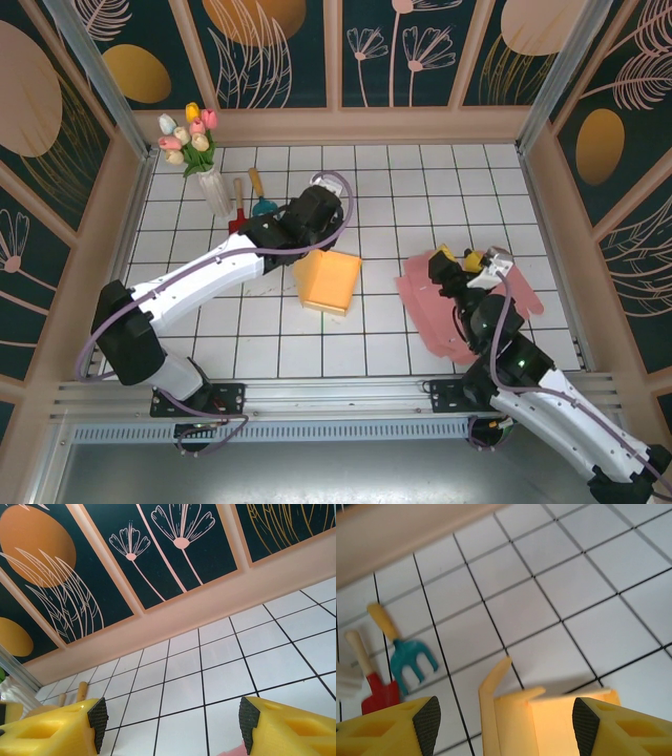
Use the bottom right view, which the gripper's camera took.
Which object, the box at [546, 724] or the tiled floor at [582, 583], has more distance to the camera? tiled floor
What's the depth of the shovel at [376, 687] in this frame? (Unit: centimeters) 34.0
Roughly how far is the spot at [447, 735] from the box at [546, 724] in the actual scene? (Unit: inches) 5.6
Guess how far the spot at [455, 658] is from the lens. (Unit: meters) 0.343
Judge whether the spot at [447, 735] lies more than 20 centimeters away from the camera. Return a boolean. True
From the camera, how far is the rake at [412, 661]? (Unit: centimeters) 35.1
